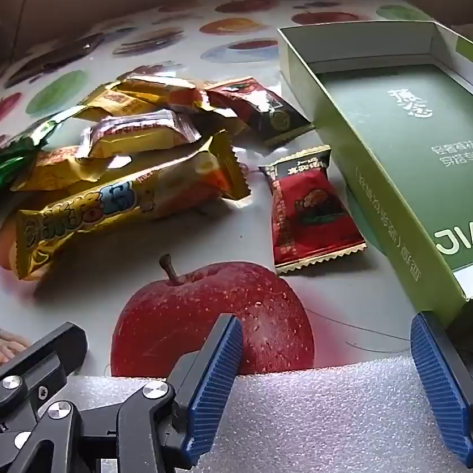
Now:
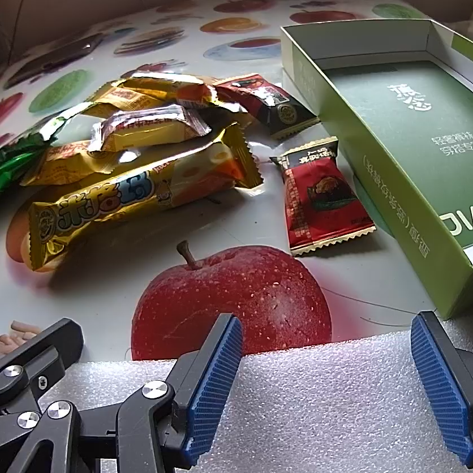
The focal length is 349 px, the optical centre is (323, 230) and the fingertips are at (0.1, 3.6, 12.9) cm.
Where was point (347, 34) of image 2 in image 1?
[347, 37]
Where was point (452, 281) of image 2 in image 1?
[444, 307]
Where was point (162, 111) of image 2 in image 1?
[152, 116]
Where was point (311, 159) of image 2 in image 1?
[300, 170]
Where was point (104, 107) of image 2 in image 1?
[96, 111]
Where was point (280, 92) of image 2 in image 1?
[273, 97]
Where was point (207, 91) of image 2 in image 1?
[198, 96]
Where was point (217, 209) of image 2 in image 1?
[202, 221]
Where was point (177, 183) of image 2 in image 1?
[161, 194]
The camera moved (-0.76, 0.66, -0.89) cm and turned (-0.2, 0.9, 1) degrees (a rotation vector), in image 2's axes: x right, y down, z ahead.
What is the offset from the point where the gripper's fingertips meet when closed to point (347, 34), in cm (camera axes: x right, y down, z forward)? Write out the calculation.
In image 1: (347, 37)
Lens distortion: too large to triangulate
Depth by eye ≈ 26.9 cm
Right of the camera ≈ 2.1 cm
Down from the camera ≈ -17.0 cm
From the fingertips = (right, down, depth) − fingertips = (2.1, -17.0, 26.9) − (0.1, 3.6, 12.9) = (2.0, -20.6, 14.0) cm
Would closing now pinch that exact spot? no
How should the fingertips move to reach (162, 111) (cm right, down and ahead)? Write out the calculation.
In image 1: (152, 116)
Lens distortion: too large to triangulate
Depth by eye ≈ 19.0 cm
Right of the camera ≈ -10.0 cm
Down from the camera ≈ -7.4 cm
From the fingertips = (right, down, depth) − fingertips = (-10.0, -7.4, 19.0) − (0.1, 3.6, 12.9) = (-10.1, -11.0, 6.1) cm
Would closing now pinch that exact spot? no
